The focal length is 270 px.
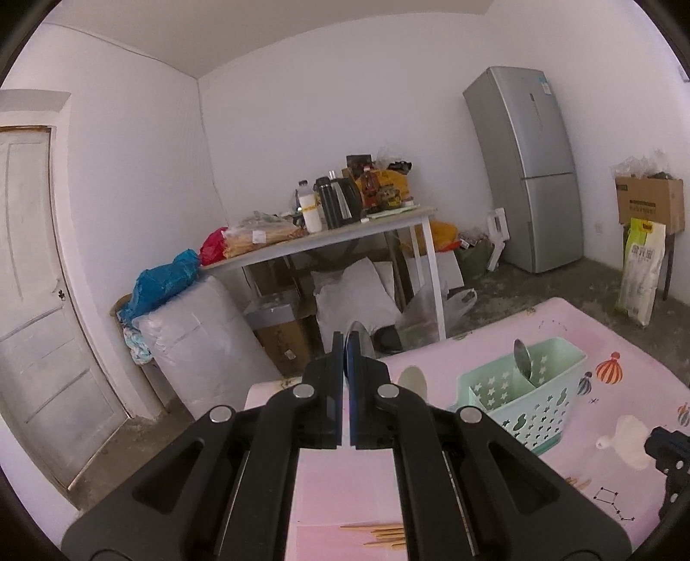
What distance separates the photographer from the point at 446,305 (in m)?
1.242

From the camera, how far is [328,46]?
6.053 ft

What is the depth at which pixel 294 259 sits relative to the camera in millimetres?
2203

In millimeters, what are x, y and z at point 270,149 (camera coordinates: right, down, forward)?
(-693, -1136, 2152)

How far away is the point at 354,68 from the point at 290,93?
635 millimetres

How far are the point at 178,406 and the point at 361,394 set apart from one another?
1638 millimetres

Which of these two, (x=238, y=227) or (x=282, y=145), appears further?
(x=282, y=145)

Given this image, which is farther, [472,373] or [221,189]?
[221,189]

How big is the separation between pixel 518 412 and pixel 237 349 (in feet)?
3.184

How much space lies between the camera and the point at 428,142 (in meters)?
2.001

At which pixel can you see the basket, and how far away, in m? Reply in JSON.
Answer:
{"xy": [522, 389], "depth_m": 0.220}

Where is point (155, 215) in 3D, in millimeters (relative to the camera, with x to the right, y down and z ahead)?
(-1346, -418, 1487)

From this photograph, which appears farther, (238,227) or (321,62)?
(321,62)

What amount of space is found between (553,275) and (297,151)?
7.742 ft

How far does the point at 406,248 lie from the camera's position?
6.103ft

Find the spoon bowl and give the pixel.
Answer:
(360, 339)

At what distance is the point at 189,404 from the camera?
2.695ft

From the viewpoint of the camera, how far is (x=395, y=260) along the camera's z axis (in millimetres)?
1751

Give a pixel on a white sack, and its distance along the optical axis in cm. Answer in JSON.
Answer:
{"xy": [207, 328], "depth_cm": 87.3}

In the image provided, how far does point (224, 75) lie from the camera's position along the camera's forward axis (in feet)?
6.454

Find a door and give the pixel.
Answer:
(39, 281)
